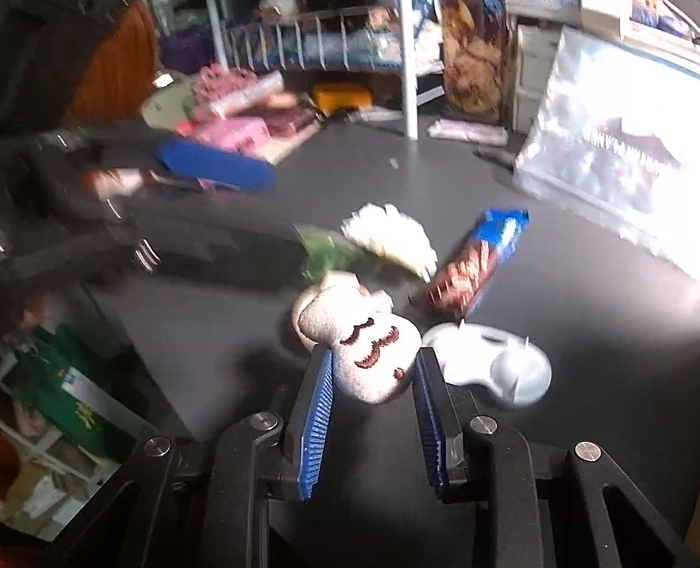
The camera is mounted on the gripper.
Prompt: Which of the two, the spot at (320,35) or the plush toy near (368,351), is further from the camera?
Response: spot at (320,35)

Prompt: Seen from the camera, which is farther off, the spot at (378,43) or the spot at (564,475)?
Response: spot at (378,43)

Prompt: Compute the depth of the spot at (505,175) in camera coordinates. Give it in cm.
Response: 28.0

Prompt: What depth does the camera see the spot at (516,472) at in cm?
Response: 5.8

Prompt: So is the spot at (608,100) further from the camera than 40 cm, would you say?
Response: no

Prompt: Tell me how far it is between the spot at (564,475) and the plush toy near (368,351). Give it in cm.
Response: 7.0

